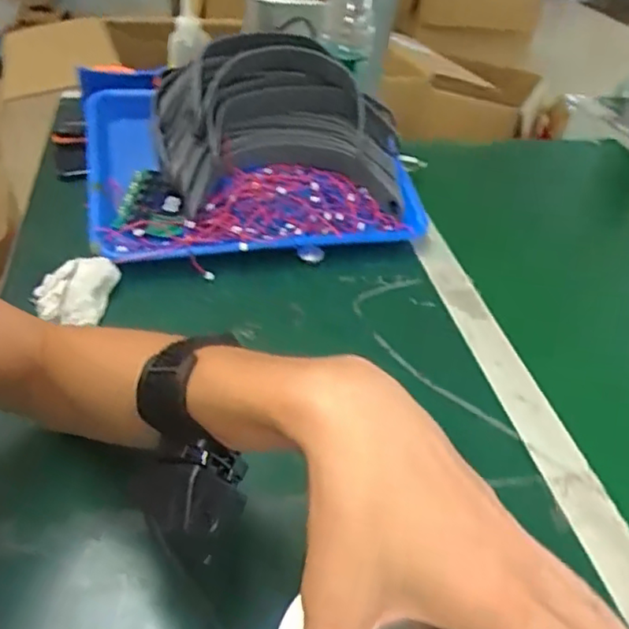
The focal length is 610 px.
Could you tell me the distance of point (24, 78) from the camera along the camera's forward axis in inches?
44.37

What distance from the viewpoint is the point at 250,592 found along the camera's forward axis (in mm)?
349

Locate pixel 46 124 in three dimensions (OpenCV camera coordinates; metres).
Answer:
(-0.597, -0.423, 1.359)

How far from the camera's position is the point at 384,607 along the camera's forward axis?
21.3 centimetres

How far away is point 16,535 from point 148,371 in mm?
156

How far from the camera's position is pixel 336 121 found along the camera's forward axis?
69.8 cm

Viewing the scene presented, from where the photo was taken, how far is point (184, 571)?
356 mm

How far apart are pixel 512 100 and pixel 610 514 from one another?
1.714m

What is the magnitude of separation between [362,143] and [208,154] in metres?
0.176

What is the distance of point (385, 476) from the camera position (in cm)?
22.0

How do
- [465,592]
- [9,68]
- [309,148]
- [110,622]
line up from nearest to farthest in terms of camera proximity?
[465,592] < [110,622] < [309,148] < [9,68]

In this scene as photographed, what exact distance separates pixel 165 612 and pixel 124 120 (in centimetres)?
53.4

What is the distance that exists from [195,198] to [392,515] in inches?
17.96

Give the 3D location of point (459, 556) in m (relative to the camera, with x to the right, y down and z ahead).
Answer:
(0.050, 0.083, 0.210)

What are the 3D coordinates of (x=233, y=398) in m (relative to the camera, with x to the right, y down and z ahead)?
(-0.035, 0.037, 0.267)

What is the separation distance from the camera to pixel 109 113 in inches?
27.21

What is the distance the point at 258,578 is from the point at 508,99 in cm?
183.4

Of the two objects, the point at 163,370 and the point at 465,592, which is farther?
the point at 163,370

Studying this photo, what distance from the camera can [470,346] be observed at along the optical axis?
0.531 metres

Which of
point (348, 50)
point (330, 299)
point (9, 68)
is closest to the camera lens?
point (330, 299)

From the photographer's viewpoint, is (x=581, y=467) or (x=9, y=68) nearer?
(x=581, y=467)

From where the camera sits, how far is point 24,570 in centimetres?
35.1

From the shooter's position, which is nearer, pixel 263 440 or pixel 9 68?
pixel 263 440
